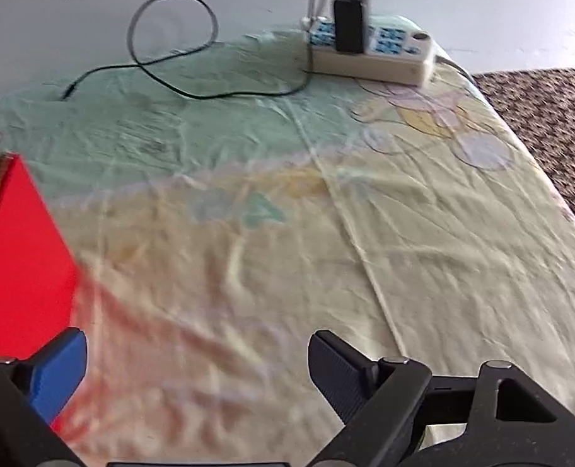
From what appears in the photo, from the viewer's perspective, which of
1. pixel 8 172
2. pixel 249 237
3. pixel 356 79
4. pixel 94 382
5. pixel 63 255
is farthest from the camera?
pixel 356 79

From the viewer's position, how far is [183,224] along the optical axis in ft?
1.274

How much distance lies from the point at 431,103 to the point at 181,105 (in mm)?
276

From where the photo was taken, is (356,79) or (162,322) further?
(356,79)

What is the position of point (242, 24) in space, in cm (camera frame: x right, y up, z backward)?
(-5.5, 28.5, -60.6)

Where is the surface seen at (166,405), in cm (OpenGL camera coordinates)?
(-7.4, -10.9, -28.1)

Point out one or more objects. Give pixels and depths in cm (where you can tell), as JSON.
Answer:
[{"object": "looping black cable", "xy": [171, 51]}, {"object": "white power strip", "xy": [375, 55], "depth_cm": 50.2}, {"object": "box", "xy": [25, 266], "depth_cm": 26.2}]

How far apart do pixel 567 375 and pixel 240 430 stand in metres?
0.225

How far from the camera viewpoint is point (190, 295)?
1.113ft

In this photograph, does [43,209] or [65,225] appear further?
[65,225]

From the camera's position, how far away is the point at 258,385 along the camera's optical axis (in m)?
0.290

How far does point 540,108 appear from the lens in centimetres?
66.7

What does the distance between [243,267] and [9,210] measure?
173mm

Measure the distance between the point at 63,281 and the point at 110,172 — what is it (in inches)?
6.09

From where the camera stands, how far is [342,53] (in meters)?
0.508

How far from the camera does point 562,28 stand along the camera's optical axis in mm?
693

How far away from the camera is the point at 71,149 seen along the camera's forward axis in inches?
18.73

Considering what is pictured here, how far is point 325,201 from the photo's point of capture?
398 millimetres
